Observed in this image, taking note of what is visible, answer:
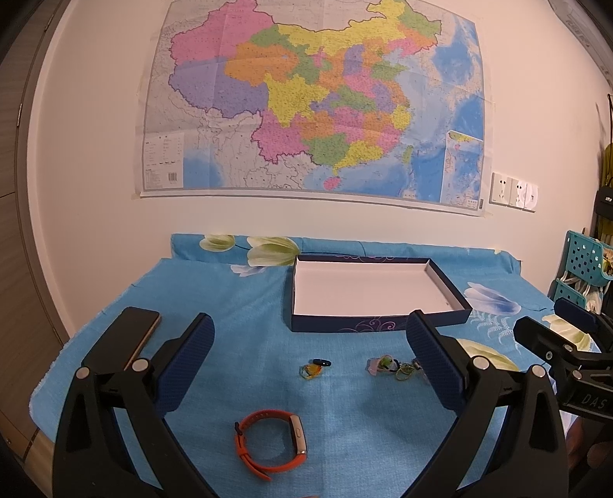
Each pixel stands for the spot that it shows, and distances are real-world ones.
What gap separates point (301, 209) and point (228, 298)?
26.2 centimetres

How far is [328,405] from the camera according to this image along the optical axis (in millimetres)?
211

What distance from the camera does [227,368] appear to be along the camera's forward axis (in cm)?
24.9

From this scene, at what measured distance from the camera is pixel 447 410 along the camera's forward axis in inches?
7.33

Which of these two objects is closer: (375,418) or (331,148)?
(375,418)

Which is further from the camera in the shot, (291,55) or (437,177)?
(437,177)

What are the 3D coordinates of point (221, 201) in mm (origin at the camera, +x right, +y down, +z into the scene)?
(-202, -113, 535)

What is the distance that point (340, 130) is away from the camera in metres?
0.47

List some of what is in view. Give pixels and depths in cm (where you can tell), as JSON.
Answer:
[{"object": "worktop", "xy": [238, 306], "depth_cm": 36.7}, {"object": "orange fitness band", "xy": [271, 442]}, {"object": "phone", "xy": [143, 333], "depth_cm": 26.1}, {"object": "small yellow-green ring", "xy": [310, 370]}]

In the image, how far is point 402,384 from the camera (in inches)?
9.21

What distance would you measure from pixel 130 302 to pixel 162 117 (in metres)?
0.45

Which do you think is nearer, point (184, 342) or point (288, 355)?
point (184, 342)

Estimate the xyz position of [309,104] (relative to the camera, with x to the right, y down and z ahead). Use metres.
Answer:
(0.005, -0.314, 0.454)

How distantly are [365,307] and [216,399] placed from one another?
27.0cm

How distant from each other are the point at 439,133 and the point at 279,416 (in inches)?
24.62

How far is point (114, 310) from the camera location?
29.3 centimetres

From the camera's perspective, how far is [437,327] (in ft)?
1.08

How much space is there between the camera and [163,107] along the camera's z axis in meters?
0.45
